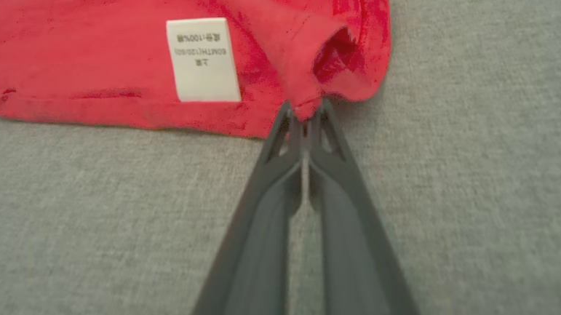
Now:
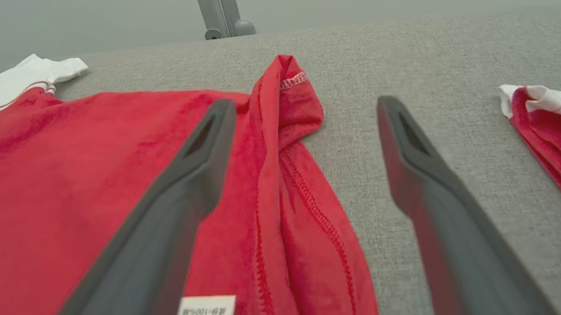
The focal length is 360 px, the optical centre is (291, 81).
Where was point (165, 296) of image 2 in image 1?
on the gripper
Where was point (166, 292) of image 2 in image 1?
on the gripper
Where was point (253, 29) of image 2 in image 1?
out of view
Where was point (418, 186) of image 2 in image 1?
on the gripper
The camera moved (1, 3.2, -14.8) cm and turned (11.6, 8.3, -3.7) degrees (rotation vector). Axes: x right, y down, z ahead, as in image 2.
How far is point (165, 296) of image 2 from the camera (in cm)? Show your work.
In image 1: it moves with the camera, so can't triangulate
Depth by eye ~ 6.3 cm
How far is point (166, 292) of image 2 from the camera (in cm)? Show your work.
In image 1: it moves with the camera, so can't triangulate
Depth by eye ~ 6.3 cm
